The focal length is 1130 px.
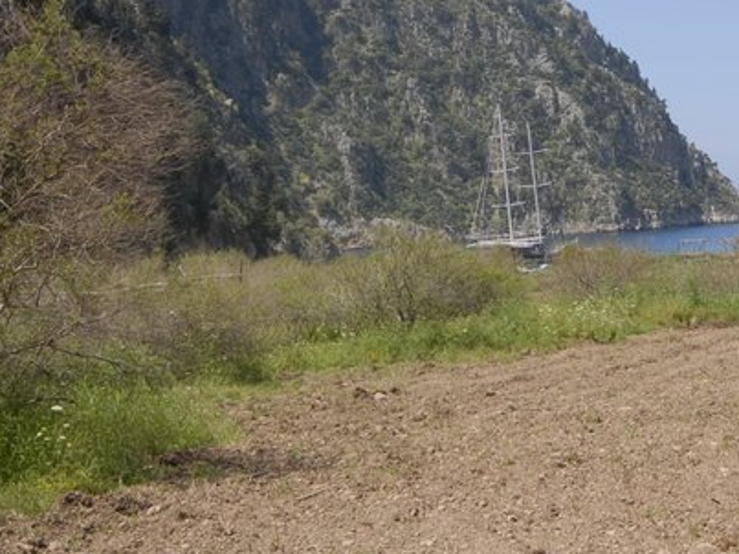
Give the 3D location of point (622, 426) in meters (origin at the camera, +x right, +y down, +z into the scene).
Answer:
(2.55, 1.51, 11.15)

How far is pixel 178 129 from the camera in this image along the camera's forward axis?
22.3m

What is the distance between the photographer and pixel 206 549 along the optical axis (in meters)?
7.51

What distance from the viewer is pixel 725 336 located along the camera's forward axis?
1900cm

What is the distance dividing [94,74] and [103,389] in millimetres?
2834

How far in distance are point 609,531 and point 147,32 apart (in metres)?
50.1

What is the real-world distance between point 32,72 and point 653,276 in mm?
18252

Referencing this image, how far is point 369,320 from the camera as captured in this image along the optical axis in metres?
21.8

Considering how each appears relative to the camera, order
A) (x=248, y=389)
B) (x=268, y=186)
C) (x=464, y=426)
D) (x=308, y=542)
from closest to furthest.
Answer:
(x=308, y=542) → (x=464, y=426) → (x=248, y=389) → (x=268, y=186)

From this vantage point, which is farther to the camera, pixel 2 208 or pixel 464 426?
pixel 464 426

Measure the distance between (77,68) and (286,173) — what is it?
221ft

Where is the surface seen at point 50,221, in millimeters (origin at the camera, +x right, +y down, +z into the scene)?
(-2663, -487, 10255)

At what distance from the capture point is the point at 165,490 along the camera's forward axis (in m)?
9.46

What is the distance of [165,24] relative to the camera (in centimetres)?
6415

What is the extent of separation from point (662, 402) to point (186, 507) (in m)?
5.85

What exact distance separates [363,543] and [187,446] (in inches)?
155

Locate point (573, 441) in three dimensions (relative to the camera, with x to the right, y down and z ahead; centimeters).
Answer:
(193, 156, 1057)

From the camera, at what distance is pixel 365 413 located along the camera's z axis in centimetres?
1326

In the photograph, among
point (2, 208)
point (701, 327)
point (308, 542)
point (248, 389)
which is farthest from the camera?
point (701, 327)

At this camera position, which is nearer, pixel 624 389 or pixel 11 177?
pixel 11 177

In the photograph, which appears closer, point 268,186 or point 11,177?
point 11,177

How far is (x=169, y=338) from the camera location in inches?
654

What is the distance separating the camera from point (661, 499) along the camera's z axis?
7.99m
